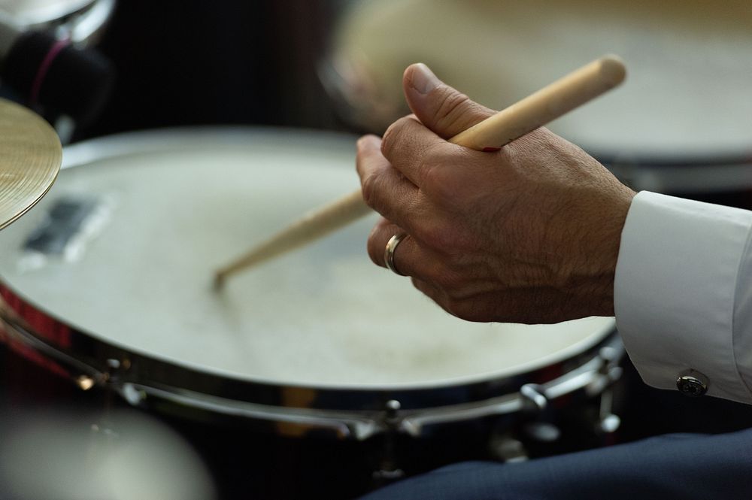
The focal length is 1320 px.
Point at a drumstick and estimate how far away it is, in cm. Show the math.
Position in the image: (470, 137)
Endpoints: (214, 278), (623, 65)
Size in the image = sqrt((623 - 214)**2 + (278 - 65)**2) = 461 px
Actual size ~ 25.0 cm
Depth = focal length * actual size / size in the image = 1320 * 25.0 / 461 = 71.6 cm
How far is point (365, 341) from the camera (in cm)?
94.3
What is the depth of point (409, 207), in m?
0.772
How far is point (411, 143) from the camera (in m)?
0.776
